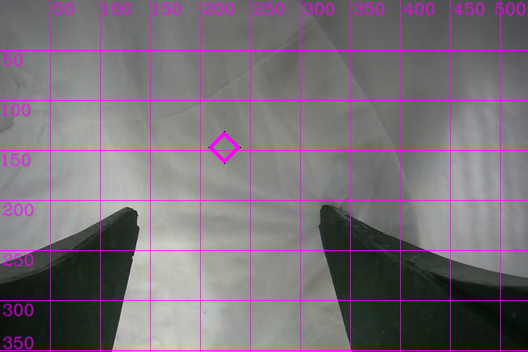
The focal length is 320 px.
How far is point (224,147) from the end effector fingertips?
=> 0.035 m
